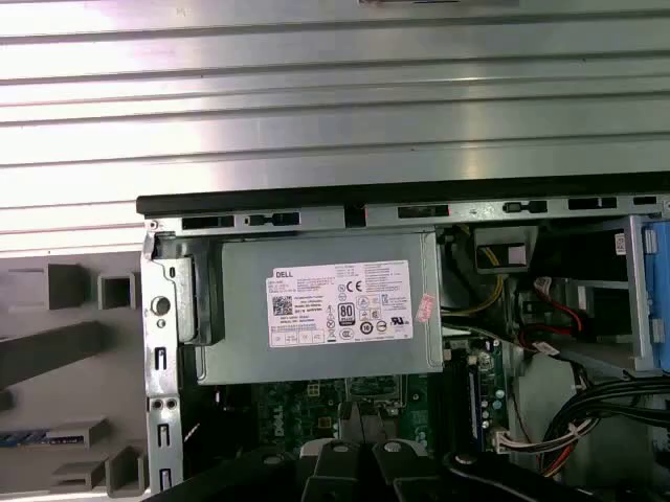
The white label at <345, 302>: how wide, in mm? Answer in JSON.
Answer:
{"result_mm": 42}
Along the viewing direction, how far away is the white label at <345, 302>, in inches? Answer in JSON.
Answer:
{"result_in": 8.8}
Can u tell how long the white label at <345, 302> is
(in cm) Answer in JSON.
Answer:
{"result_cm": 7.7}
